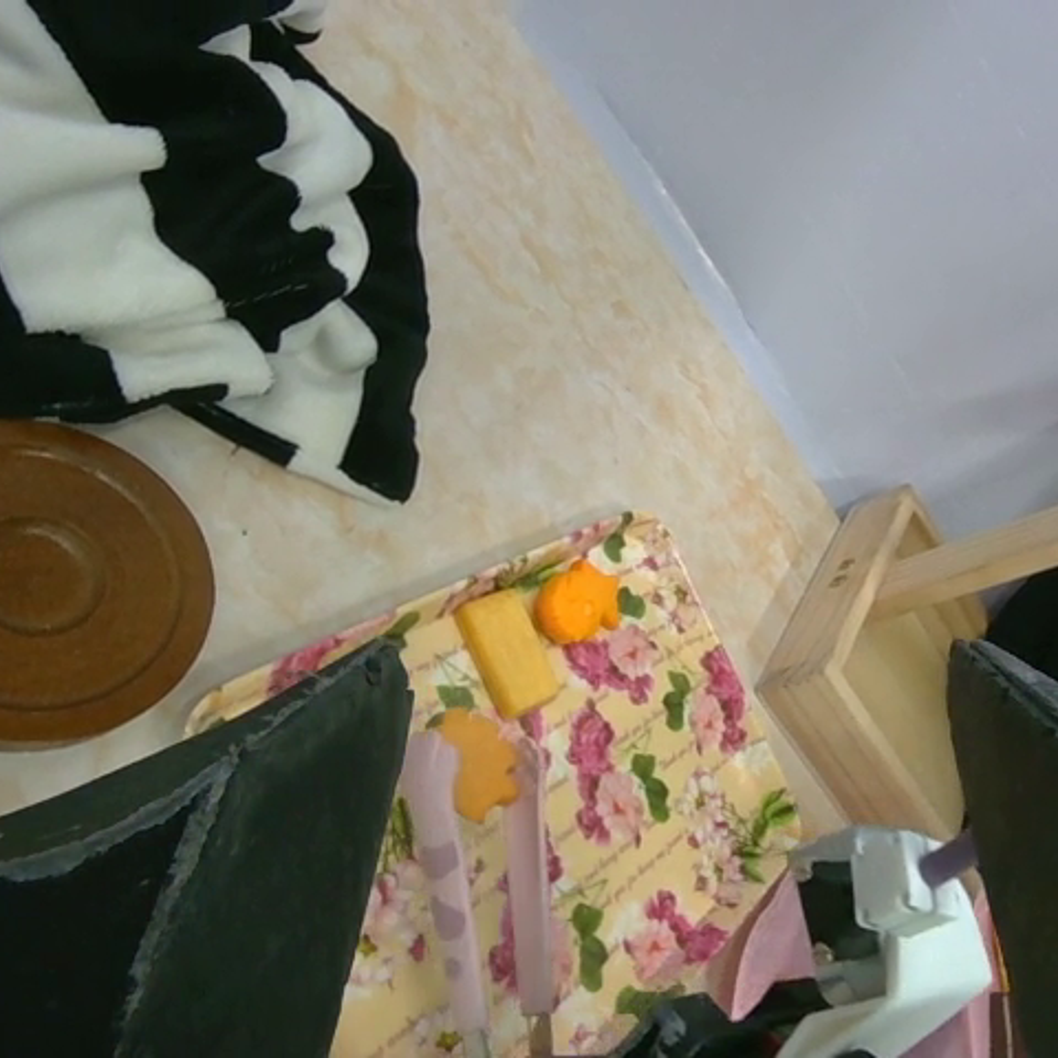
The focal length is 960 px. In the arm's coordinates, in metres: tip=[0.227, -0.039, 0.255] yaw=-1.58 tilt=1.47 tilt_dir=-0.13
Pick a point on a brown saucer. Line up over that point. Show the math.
Brown saucer: pixel (9, 578)
Going straight down, the gripper lands at: (86, 866)
Error right in the picture ~ -0.047 m
Error up in the picture ~ 0.081 m
Picture right, in the arm's axes = (cos(yaw), sin(yaw)) = (cos(-1.58), sin(-1.58)) = (-0.009, -1.000)
Picture up, in the arm's axes = (-sin(yaw), cos(yaw)) = (1.000, -0.009)
Move = error right * picture right + error up * picture up = -0.047 * (-0.009, -1.000) + 0.081 * (1.000, -0.009) = (0.081, 0.046) m
New position = tip + move = (0.227, -0.039) + (0.081, 0.046) = (0.308, 0.007) m
Length of the move = sqrt(0.081**2 + 0.046**2) = 0.093 m
Lined up before moving (within 0.02 m)? 0.093 >= 0.02, so no
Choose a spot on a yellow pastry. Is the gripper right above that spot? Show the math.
Yellow pastry: pixel (510, 651)
Going straight down, the gripper lands at: (86, 866)
Error right in the picture ~ 0.145 m
Error up in the picture ~ 0.116 m
Picture right, in the arm's axes = (cos(yaw), sin(yaw)) = (cos(-1.58), sin(-1.58)) = (-0.009, -1.000)
Picture up, in the arm's axes = (-sin(yaw), cos(yaw)) = (1.000, -0.009)
Move = error right * picture right + error up * picture up = 0.145 * (-0.009, -1.000) + 0.116 * (1.000, -0.009) = (0.115, -0.146) m
New position = tip + move = (0.227, -0.039) + (0.115, -0.146) = (0.342, -0.185) m
Length of the move = sqrt(0.115**2 + (-0.146)**2) = 0.186 m
Lined up (within 0.02 m)? 0.186 >= 0.02, so no
